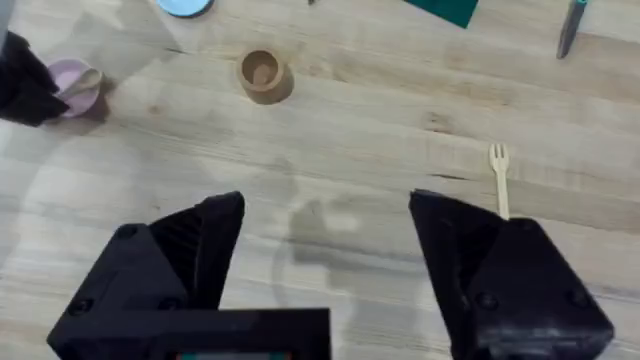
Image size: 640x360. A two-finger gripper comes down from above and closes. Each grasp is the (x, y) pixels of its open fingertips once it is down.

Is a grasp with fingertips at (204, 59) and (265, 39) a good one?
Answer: No

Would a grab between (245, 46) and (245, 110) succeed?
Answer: Yes

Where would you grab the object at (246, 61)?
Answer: [[233, 87], [295, 70]]

